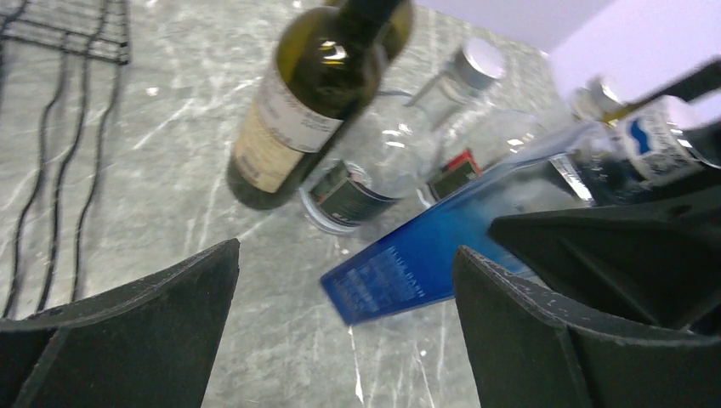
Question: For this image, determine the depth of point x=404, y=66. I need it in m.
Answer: The depth is 0.579 m.

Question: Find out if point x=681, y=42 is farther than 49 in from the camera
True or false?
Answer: false

